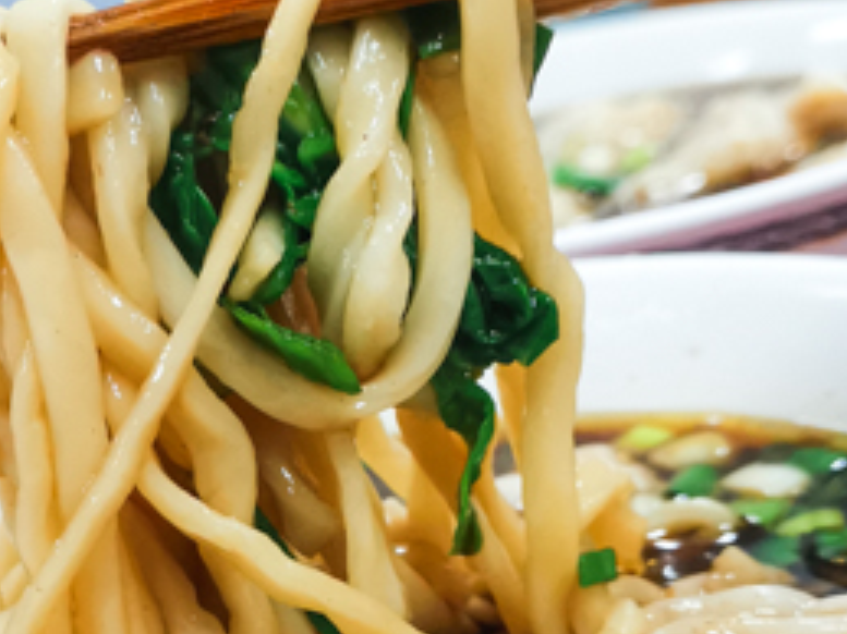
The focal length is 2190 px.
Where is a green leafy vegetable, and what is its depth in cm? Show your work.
Pixel: (475, 351)
Edge pixels: (452, 550), (508, 253)
Size in pixels = sqrt((508 - 452)^2 + (550 - 253)^2) = 302 px
Physical size: about 3.6 cm
Depth = focal length * physical size / size in pixels = 2190 * 3.6 / 302 = 26.1 cm
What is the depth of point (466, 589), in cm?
28.7
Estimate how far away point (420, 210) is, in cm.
25.1
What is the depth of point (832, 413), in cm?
31.0
